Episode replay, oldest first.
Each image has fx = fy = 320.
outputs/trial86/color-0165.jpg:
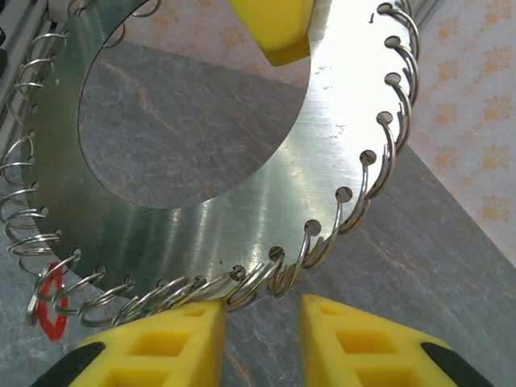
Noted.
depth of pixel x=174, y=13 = 59.5 cm
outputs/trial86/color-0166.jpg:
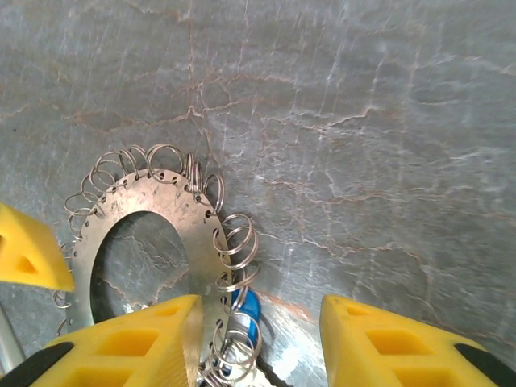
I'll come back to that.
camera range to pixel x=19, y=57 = 32.8 cm
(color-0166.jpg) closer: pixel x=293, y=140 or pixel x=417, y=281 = Pixel x=417, y=281
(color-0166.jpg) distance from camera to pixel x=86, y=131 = 24.8 cm
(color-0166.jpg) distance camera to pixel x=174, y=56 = 20.6 cm
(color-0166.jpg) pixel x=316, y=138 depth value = 14.9 cm
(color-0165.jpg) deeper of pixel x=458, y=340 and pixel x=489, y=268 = Pixel x=489, y=268
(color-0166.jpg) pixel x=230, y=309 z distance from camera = 15.7 cm
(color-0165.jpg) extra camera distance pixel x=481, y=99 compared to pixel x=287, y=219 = 52.5 cm
